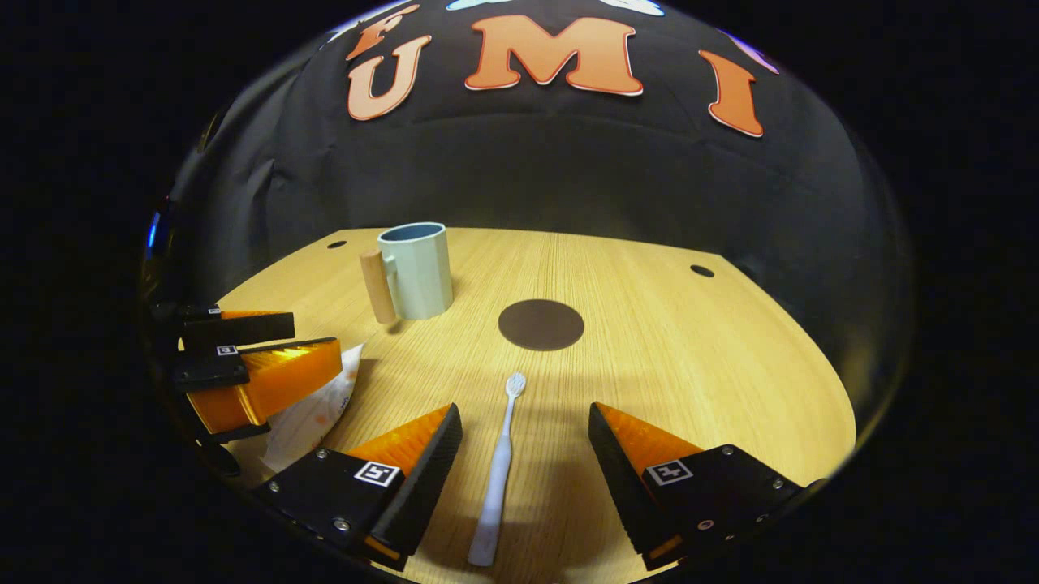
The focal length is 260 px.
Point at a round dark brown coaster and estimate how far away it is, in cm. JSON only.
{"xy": [541, 324], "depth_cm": 26.1}
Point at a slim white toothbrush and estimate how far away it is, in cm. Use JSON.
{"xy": [498, 470], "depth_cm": 12.3}
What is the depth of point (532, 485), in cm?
11.9
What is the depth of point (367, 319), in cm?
26.2
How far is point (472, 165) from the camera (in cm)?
50.0
